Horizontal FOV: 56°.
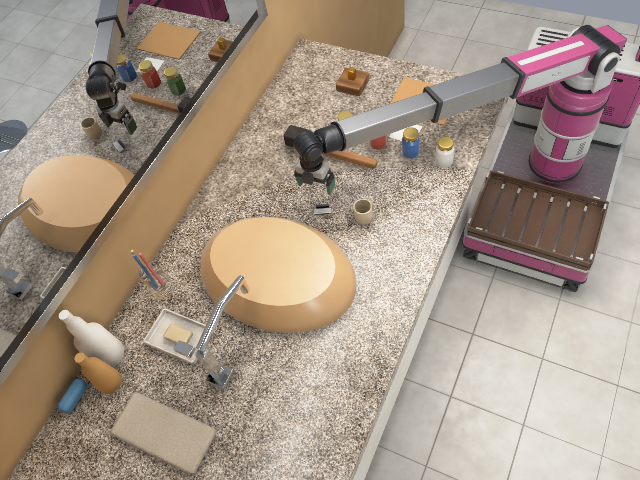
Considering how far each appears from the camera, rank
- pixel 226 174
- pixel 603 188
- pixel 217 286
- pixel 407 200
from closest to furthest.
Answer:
pixel 217 286
pixel 407 200
pixel 226 174
pixel 603 188

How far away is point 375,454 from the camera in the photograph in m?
2.422

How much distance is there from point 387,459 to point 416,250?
0.991 m

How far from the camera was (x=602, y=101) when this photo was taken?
2284 mm

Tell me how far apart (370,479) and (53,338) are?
4.441 feet

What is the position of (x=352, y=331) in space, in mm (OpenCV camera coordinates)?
(95, 267, 1765)

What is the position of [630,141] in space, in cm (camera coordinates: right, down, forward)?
(158.4, -50.2, 308.4)

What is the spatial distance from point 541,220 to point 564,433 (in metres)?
0.873

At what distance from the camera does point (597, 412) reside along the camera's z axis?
7.897ft

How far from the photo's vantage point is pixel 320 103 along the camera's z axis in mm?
2266

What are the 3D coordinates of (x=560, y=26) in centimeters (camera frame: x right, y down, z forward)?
(142.5, -126.5, 358.4)

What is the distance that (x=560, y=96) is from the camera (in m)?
2.300

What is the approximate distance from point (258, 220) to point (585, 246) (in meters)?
1.431

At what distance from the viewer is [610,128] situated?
267.7cm

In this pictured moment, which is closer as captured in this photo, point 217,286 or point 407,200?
point 217,286

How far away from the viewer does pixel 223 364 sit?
69.24 inches

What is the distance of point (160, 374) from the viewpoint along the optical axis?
5.792 ft

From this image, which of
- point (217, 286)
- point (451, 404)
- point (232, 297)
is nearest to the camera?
point (232, 297)

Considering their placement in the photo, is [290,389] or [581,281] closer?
[290,389]

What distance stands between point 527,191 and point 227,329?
1555 mm

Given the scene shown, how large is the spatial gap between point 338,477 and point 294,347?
1.251 ft

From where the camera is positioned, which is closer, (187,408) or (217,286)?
(187,408)

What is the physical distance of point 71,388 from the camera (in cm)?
173.2
